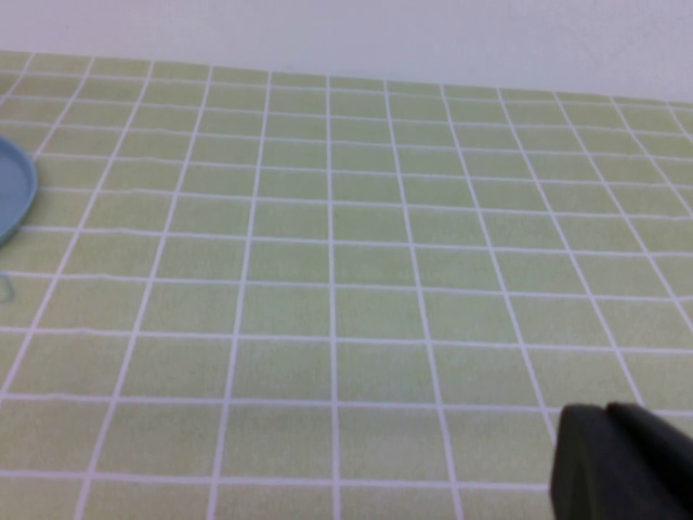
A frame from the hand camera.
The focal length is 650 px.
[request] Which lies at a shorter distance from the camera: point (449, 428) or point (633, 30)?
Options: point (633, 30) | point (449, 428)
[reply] point (449, 428)
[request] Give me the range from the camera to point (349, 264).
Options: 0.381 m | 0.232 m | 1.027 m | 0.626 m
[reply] 0.381 m
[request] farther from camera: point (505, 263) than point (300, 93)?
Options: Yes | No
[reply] No
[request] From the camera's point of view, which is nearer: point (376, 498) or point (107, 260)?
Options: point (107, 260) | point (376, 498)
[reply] point (376, 498)
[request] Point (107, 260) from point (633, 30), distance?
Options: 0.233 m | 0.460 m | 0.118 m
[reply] 0.460 m
